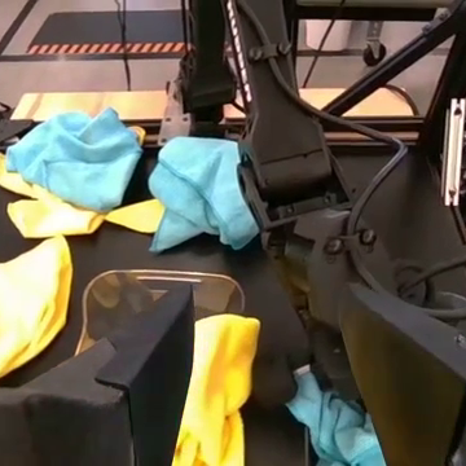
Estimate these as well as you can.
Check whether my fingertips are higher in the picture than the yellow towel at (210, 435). Yes.
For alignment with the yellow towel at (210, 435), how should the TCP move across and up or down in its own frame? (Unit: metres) You'd move 0.026 m left and 0.204 m down.
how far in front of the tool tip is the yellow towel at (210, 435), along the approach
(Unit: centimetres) 16.0 cm more.
